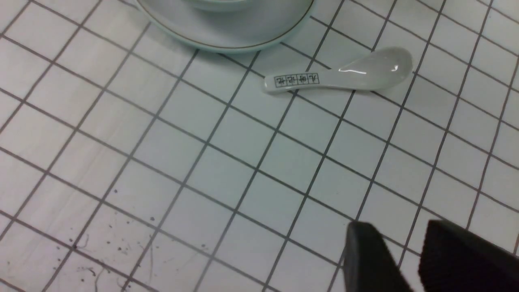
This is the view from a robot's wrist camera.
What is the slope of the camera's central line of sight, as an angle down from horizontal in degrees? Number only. 73
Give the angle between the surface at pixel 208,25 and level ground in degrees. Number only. 8
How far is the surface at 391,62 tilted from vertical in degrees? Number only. 60
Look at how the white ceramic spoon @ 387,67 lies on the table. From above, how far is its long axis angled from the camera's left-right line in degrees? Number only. 4
